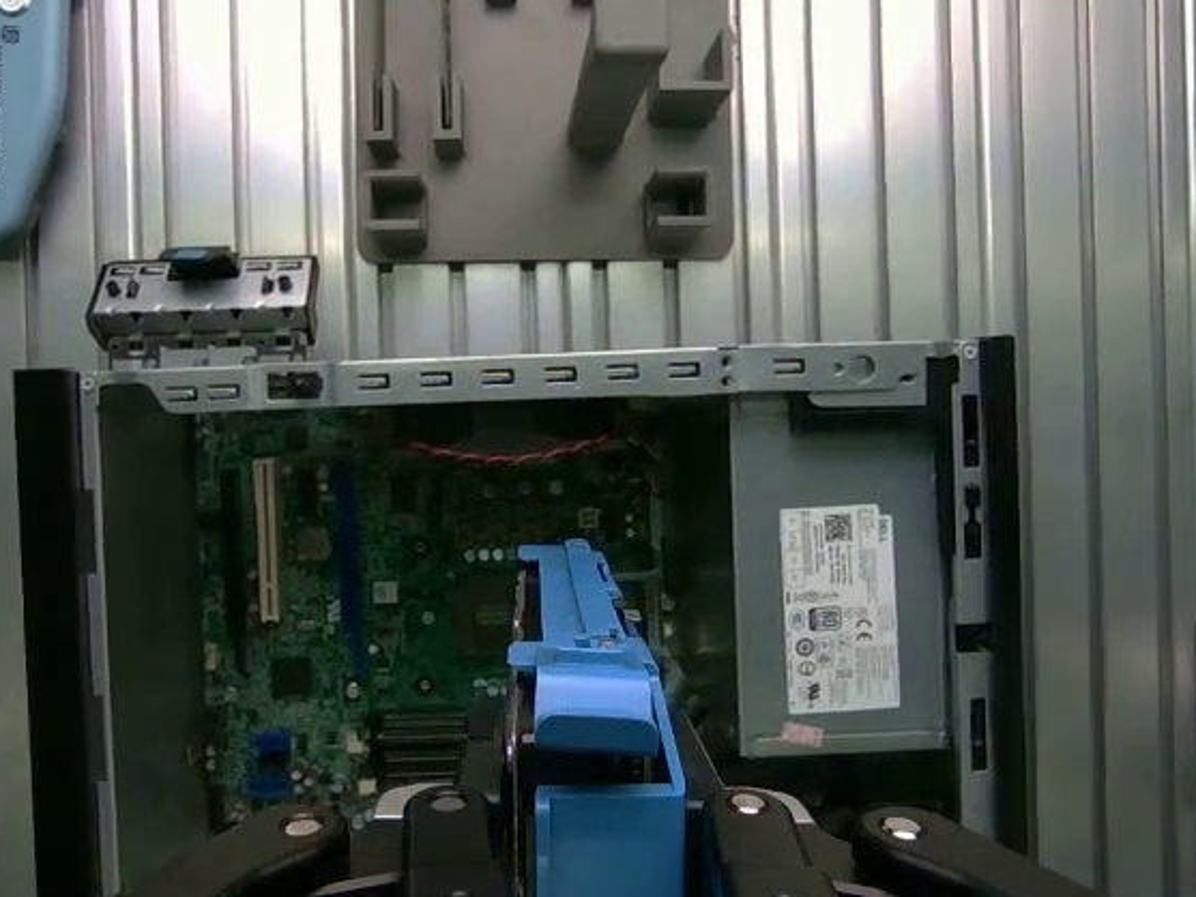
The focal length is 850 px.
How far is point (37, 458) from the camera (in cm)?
29.9
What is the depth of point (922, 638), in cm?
31.7
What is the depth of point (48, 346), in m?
0.469
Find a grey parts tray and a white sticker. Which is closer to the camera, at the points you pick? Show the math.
Grey parts tray: pixel (544, 35), depth ≈ 46.4 cm
White sticker: pixel (838, 546), depth ≈ 31.8 cm
Comparison: 31.8 < 46.4
Answer: white sticker
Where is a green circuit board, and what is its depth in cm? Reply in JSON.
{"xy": [357, 550], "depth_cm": 45.4}
